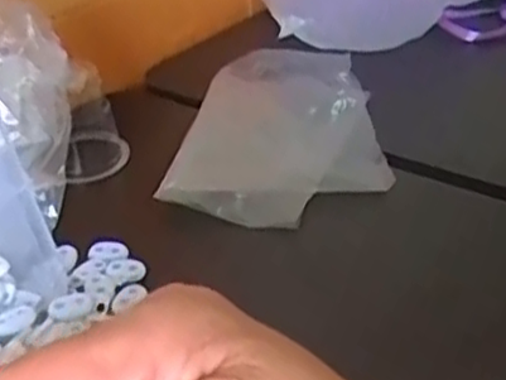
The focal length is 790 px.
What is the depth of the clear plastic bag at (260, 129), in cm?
58.2
